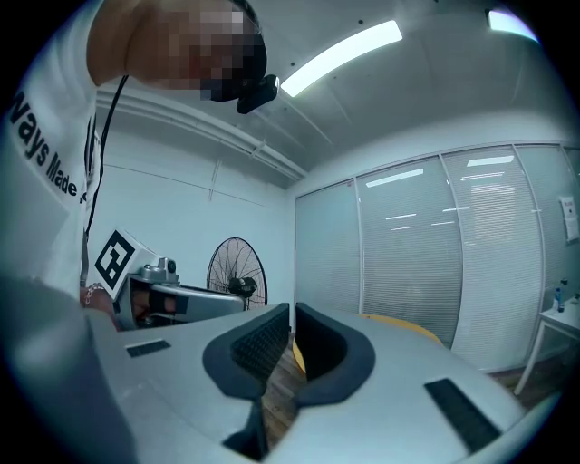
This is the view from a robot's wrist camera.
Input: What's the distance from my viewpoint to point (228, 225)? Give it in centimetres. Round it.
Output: 180
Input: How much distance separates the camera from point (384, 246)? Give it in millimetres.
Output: 1385
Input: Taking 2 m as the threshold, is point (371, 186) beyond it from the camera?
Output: No
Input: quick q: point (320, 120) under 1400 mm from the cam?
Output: No
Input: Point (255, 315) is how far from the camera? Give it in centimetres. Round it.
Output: 8
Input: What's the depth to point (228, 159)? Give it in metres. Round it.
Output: 1.89
